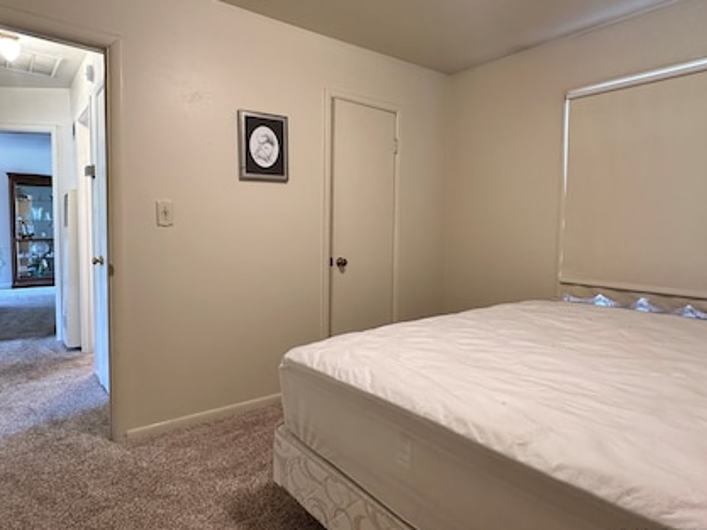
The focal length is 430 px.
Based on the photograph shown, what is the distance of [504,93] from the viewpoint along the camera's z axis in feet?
10.6

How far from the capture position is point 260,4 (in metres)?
2.36

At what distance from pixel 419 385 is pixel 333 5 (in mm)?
2183

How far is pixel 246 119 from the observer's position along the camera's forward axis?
248cm

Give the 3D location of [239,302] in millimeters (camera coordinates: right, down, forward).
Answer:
(-691, 222, 2561)

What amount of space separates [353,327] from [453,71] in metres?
2.24

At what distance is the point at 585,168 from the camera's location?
9.27 feet

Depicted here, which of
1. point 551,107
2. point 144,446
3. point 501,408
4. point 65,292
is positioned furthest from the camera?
point 65,292

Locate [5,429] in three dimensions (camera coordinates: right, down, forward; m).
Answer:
(-1.89, 0.89, 2.28)

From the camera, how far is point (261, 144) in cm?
255

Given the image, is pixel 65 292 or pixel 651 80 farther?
pixel 65 292

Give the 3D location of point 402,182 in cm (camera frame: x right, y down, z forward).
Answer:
(38, -66, 337)

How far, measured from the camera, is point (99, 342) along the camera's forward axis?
3.00 m

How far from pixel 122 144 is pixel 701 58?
3.03m

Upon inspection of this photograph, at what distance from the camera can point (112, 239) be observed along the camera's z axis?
2.11 meters

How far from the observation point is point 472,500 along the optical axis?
1.02m

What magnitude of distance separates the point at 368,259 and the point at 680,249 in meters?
1.85

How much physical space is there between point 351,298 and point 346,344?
1489 millimetres

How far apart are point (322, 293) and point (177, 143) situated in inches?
52.1

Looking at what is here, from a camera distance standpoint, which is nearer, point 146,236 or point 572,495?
point 572,495

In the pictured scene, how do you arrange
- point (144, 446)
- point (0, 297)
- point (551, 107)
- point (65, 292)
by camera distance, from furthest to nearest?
1. point (0, 297)
2. point (65, 292)
3. point (551, 107)
4. point (144, 446)

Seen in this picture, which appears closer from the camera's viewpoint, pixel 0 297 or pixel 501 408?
pixel 501 408

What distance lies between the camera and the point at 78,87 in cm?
346
